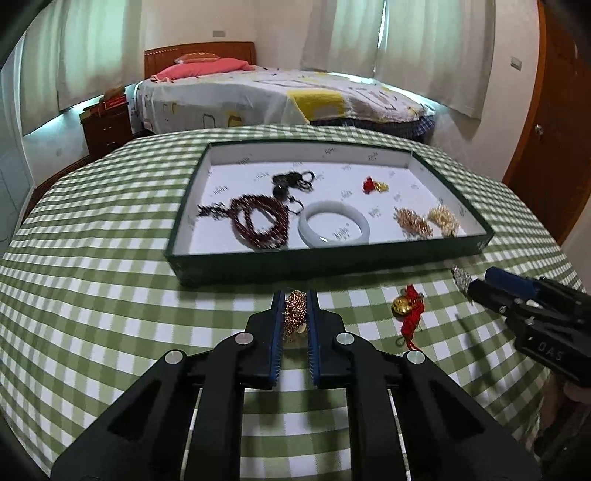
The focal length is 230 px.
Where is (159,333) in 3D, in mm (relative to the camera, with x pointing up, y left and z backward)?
(-66, 96, -130)

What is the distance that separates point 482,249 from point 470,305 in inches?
4.32

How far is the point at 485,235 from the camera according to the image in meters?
0.188

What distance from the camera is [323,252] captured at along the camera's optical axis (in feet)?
0.507

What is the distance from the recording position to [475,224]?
8.80 inches

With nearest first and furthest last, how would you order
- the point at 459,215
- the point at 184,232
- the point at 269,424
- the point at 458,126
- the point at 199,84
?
the point at 269,424 → the point at 184,232 → the point at 459,215 → the point at 199,84 → the point at 458,126

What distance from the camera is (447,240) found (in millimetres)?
176

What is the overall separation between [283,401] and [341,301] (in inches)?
3.34

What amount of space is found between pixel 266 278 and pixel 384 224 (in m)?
0.144

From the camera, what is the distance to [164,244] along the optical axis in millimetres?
190

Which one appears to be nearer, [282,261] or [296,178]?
[282,261]

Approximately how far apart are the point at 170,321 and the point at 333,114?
0.668 metres

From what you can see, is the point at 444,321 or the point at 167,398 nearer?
the point at 167,398

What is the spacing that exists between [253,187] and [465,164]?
5.891 ft

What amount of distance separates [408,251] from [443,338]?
81mm

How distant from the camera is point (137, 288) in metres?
0.152

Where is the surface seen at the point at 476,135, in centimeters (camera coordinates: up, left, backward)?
(75.4, -132.4, -114.9)

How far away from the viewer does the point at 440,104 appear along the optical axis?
1.237 metres

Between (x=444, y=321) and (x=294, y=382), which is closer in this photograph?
(x=294, y=382)

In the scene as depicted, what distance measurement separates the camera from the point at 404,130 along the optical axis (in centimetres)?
107.5

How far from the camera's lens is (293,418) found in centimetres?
10.2

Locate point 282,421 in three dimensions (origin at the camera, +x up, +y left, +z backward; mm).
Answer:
(-105, 8, -100)

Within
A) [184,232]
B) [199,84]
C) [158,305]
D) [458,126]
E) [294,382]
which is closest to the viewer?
[294,382]
